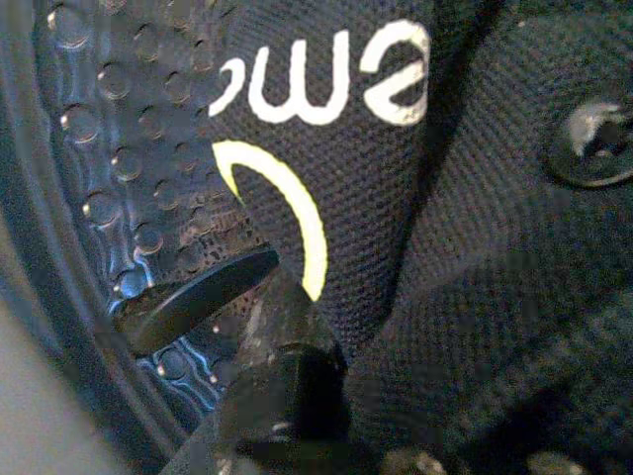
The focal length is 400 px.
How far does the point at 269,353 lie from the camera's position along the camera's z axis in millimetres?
65

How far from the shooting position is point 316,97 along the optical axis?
0.06 metres

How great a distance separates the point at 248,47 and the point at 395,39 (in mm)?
22

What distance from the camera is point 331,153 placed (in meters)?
0.06

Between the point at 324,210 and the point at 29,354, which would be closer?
the point at 324,210

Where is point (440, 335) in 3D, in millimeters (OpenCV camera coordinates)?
(17, 14, 52)

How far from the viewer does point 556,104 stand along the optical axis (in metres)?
0.05

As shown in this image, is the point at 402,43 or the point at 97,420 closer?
the point at 402,43

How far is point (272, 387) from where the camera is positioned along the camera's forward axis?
0.06 metres

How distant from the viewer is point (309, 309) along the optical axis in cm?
6.6

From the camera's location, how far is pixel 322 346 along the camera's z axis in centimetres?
6.4

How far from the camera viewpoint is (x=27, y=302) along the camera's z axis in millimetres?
195

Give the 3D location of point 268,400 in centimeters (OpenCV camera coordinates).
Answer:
(-0.6, 2.6, 6.0)

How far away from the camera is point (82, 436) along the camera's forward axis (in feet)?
0.62

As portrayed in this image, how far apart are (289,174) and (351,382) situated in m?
0.03

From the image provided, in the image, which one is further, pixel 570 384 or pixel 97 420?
pixel 97 420

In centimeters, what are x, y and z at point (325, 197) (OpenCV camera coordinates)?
(0.2, -0.4, 5.6)

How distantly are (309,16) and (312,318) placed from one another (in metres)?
0.04
